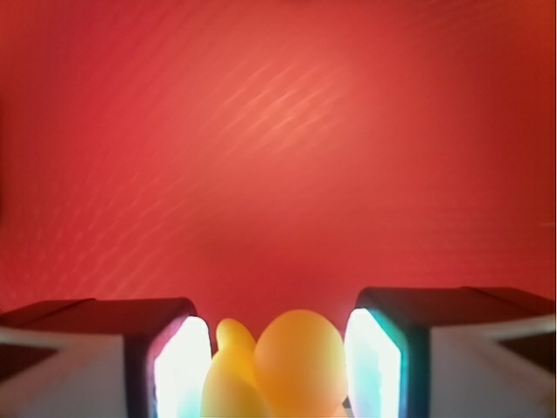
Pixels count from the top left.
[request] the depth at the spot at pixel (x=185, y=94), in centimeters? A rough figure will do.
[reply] Looks like 15 centimeters.
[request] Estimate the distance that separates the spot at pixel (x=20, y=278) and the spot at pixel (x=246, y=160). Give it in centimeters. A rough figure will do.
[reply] It's about 15 centimeters.
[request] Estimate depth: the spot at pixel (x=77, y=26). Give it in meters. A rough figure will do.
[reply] That's 0.14 meters.
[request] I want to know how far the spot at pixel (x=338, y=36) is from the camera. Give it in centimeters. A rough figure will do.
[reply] I'd estimate 15 centimeters.
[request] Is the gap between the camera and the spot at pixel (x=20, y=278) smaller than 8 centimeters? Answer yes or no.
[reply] no
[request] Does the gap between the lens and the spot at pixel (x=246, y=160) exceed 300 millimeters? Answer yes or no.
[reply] no
